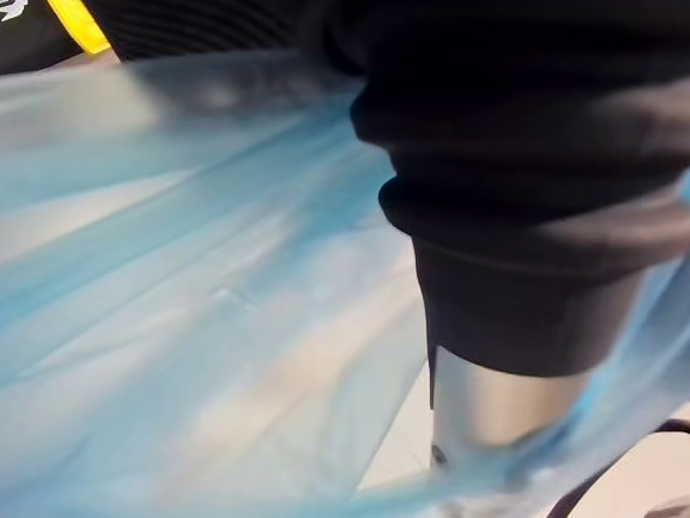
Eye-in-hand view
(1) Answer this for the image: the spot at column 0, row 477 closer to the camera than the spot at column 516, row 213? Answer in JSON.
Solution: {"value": false}
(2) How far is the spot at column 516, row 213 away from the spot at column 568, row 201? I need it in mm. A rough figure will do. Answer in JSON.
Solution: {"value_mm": 12}
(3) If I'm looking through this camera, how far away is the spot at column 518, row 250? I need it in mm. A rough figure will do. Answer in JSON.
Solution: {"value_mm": 93}
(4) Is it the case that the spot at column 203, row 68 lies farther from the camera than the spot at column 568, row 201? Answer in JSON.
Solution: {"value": true}
